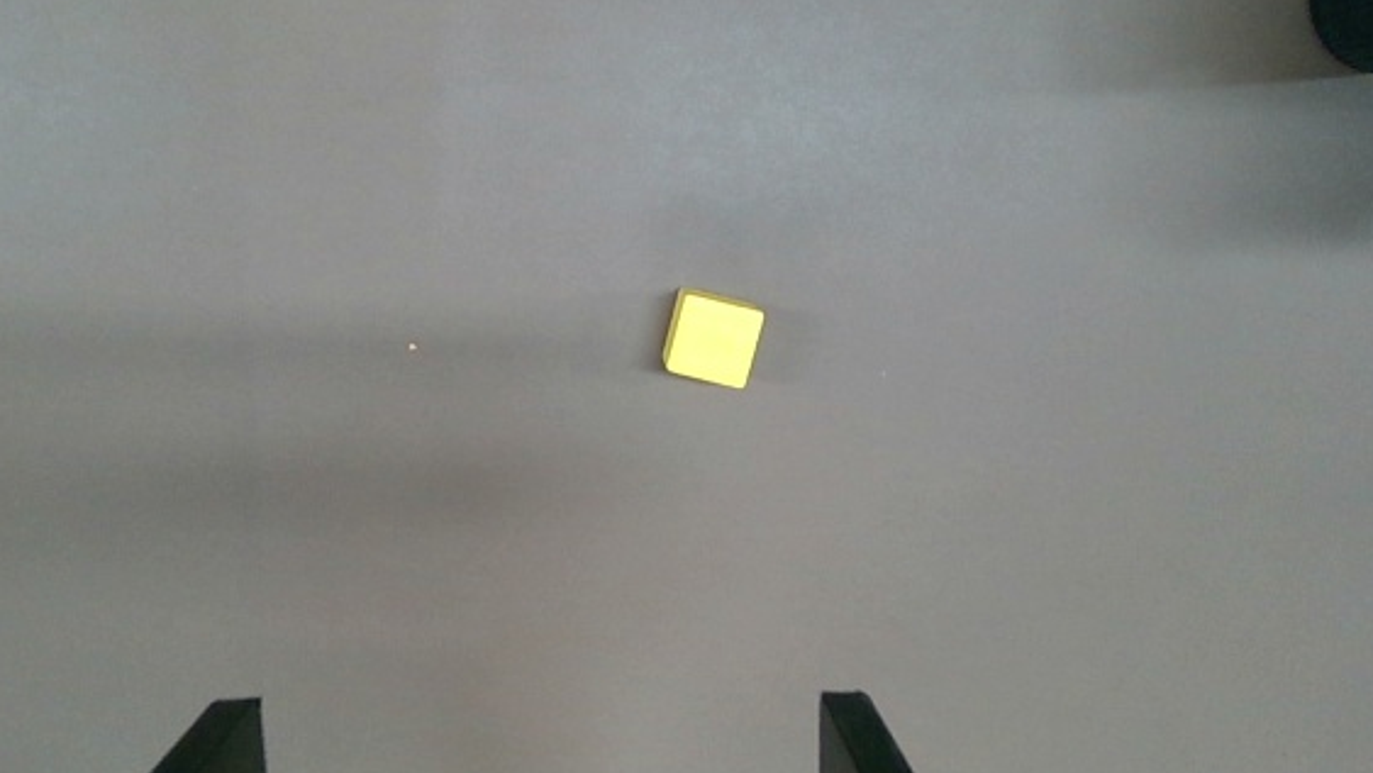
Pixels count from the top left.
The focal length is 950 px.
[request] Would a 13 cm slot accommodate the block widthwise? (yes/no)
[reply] yes
